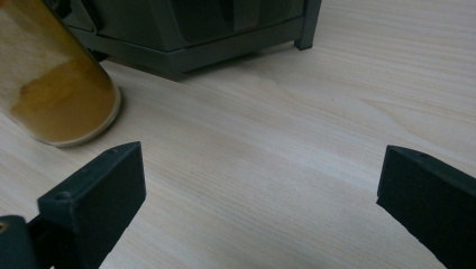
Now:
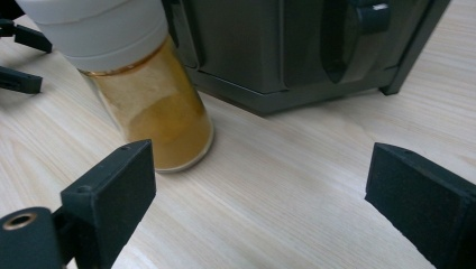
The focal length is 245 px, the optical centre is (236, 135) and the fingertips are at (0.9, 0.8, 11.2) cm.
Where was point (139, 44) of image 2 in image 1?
out of view
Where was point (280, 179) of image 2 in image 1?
[196, 142]
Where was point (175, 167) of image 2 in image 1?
[76, 139]
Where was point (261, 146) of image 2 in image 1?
[172, 109]
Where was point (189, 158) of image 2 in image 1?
[92, 128]
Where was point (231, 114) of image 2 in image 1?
[142, 81]
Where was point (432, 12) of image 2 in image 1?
out of view
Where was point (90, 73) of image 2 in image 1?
out of view
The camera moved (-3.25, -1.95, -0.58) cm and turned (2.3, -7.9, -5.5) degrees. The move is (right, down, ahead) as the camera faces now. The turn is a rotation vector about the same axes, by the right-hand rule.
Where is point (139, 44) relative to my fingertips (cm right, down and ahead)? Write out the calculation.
Match in image 1: out of view, so can't triangulate
Depth by eye: about 10.3 cm
Right of the camera = (x - centre x) * depth / focal length = (139 - 236) * 10.3 / 245 = -4.1 cm
Down from the camera = (y - centre y) * depth / focal length = (44 - 135) * 10.3 / 245 = -3.8 cm
Offset = (right, down, depth) - fingertips = (-4.1, -3.8, 10.3) - (0.9, 0.8, 11.2) = (-5.0, -4.6, -0.9) cm
Would the fingertips close on that exact spot? no
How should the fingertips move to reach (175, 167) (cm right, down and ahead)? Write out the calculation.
Match in image 1: (76, 139)
Lens distortion: small
Without the rotation = (76, 139) rotated by (-2.3, 7.9, 5.5) degrees = (120, 136)
Disparity in x = 120 - 175 = -55 px
Pixels from centre = 120 - 236 = -116 px
Depth = (focal length * move right - pixels from centre * move ahead) / disparity = (245 * (-3.25) - (-116) * (-0.58)) / (-55) = (-796.25 - 67.28) / (-55) = -863.53 / (-55) = 15.7 cm
Right of the camera = (x - centre x) * depth / focal length = (175 - 236) * 15.7 / 245 = -3.9 cm
Down from the camera = (y - centre y) * depth / focal length = (167 - 135) * 15.7 / 245 = 2.1 cm
Offset = (right, down, depth) - fingertips = (-3.9, 2.1, 15.7) - (0.9, 0.8, 11.2) = (-4.8, 1.3, 4.5) cm
Would the fingertips close on that exact spot? no
